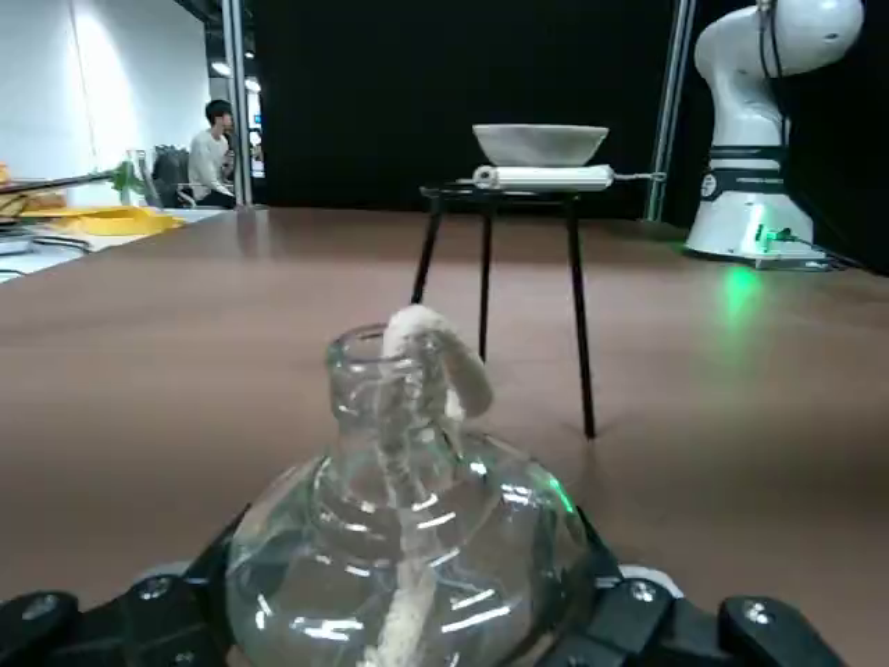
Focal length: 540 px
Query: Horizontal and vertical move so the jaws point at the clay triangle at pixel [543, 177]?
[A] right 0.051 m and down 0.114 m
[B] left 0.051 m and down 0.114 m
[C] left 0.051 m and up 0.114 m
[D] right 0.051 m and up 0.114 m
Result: D
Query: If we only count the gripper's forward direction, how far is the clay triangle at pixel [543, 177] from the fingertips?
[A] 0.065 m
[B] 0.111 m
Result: B
